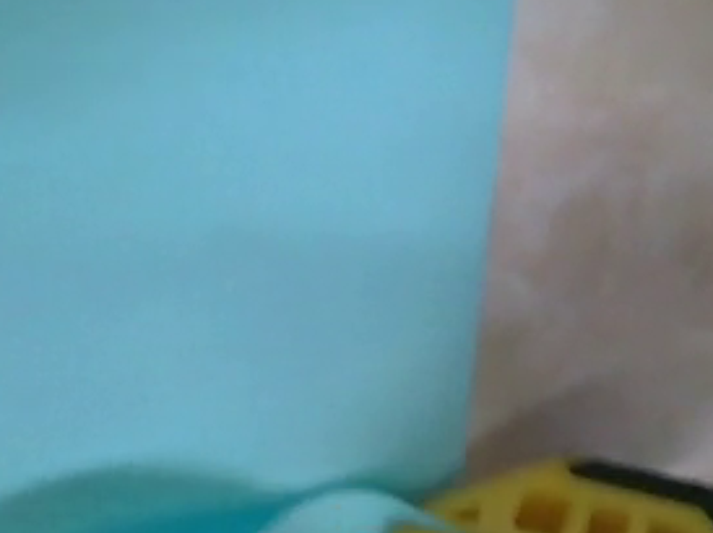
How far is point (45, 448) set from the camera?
0.498 feet

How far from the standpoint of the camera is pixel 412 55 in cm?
16.8

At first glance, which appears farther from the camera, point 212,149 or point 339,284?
point 339,284

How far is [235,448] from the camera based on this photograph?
17.3 centimetres

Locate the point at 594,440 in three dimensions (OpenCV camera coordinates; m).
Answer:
(0.055, 0.040, 0.233)

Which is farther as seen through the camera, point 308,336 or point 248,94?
point 308,336

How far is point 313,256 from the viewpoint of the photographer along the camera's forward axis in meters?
0.169

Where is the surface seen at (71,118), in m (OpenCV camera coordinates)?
(-0.038, -0.020, 0.138)

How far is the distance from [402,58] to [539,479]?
8.6 centimetres

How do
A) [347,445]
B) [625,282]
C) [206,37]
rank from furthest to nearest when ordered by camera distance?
[625,282] > [347,445] > [206,37]

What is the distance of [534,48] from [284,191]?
0.056 meters

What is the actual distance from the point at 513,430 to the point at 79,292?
103 mm

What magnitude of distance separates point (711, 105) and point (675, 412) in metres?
0.077

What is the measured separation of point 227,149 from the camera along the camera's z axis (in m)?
0.153

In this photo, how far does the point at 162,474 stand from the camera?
6.52 inches

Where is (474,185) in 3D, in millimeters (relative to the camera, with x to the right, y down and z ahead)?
(22, -15, 185)

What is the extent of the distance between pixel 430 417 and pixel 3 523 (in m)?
0.080

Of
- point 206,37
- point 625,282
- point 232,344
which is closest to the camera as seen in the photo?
point 206,37

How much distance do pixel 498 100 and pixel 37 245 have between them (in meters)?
0.084

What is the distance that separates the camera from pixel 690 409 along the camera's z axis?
0.253 metres

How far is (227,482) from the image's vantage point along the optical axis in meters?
0.174

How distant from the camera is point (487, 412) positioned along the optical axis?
208mm
